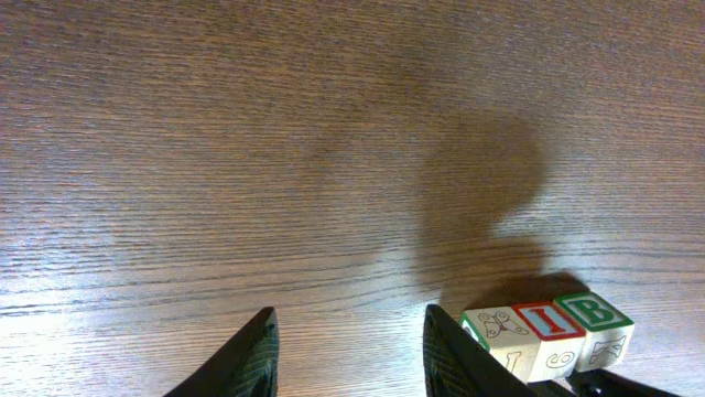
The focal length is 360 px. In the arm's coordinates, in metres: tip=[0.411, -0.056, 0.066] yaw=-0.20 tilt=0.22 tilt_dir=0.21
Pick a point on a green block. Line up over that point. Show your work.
Green block: pixel (598, 315)
Spot straight below the gripper: (318, 213)
Offset right in the picture ~ 0.158 m
Offset up in the picture ~ -0.070 m
Picture right, in the arm's axes = (cos(yaw), sin(yaw)) = (cos(-0.20), sin(-0.20)) = (0.980, -0.199)
Picture up, in the arm's axes = (-sin(yaw), cos(yaw)) = (0.199, 0.980)
Move = offset right * picture right + offset up * picture up = 0.158 * (0.980, -0.199) + (-0.070) * (0.199, 0.980) = (0.141, -0.100) m
New position = tip + move = (0.411, -0.056) + (0.141, -0.100) = (0.552, -0.156) m
Distance to move = sqrt(0.141**2 + (-0.100)**2) = 0.173 m
Lined up before moving (within 0.02 m)? 0.173 >= 0.02, so no
